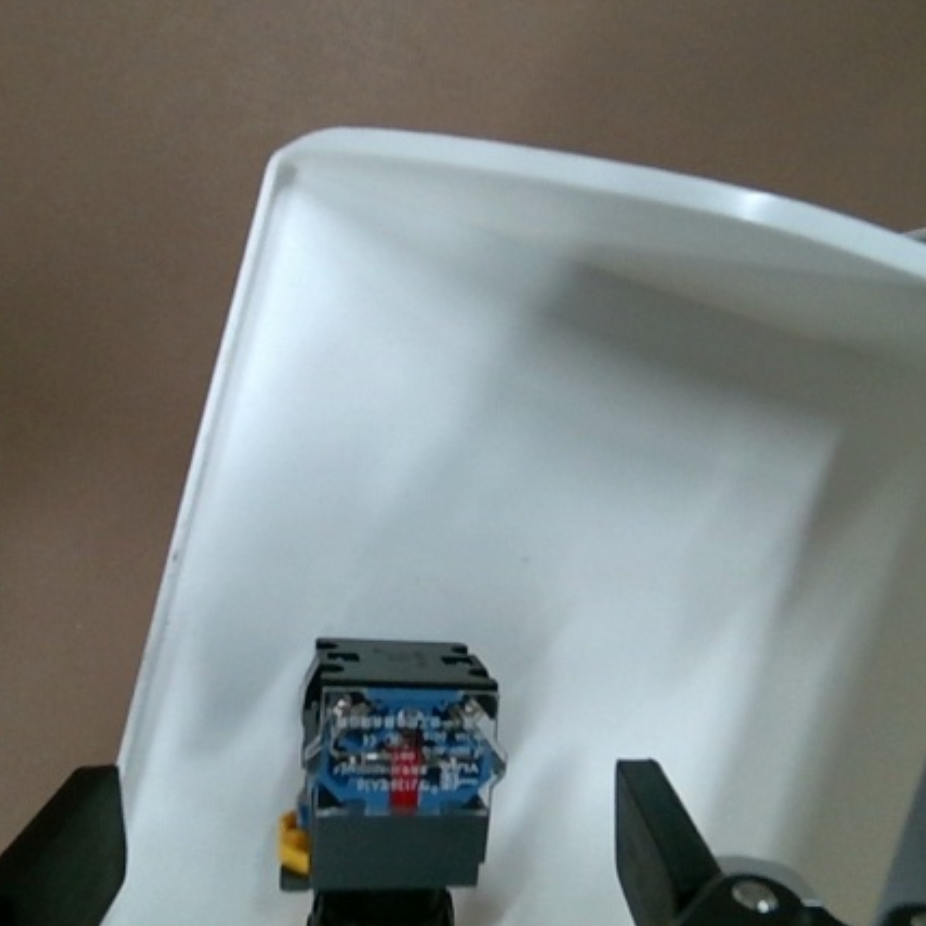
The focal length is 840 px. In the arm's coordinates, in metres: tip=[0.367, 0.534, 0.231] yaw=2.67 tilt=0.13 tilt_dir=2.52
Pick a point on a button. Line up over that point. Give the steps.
Button: at (401, 782)
Where the gripper would land: (369, 777)
Offset right in the picture ≈ 0.005 m
Offset up in the picture ≈ 0.004 m
Picture right, in the arm's axes = (cos(yaw), sin(yaw)) = (cos(2.67), sin(2.67)) = (-0.891, 0.454)
Picture up, in the arm's axes = (-sin(yaw), cos(yaw)) = (-0.454, -0.891)
Move = offset right × picture right + offset up × picture up = 0.005 × (-0.891, 0.454) + 0.004 × (-0.454, -0.891) = (-0.006, -0.001) m
Target = tip + move = (0.367, 0.534) + (-0.006, -0.001) = (0.361, 0.533) m
Distance to move = √((-0.006)² + (-0.001)²) = 0.006 m
Lined up before moving (within 0.02 m)? 0.006 < 0.02, so yes
